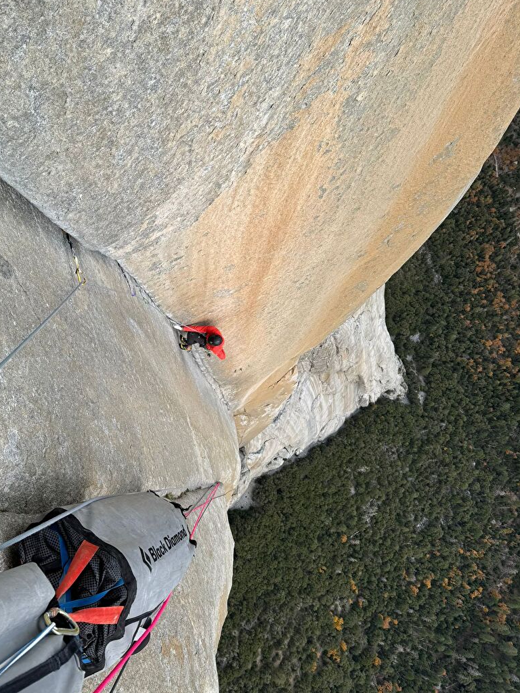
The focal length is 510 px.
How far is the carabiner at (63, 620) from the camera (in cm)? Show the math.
Edge pixels: (46, 610), (77, 635)
True size: about 12.4 cm
Apparent size = sqrt((77 - 46)^2 + (635 - 610)^2) = 40 px
Depth = focal length * true size / apparent size = 510 * 12.4 / 40 = 158.1 cm
